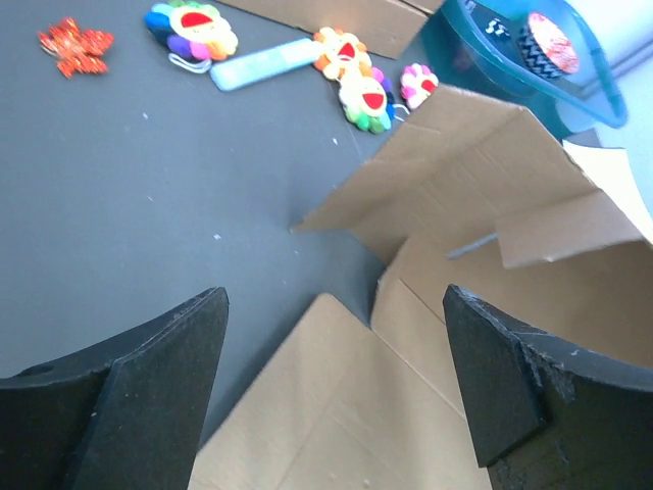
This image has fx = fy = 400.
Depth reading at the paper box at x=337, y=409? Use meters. 0.287
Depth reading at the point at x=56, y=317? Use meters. 0.223
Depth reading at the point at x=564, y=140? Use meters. 0.619
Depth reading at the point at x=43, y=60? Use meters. 0.272
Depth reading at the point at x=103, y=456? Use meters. 0.073
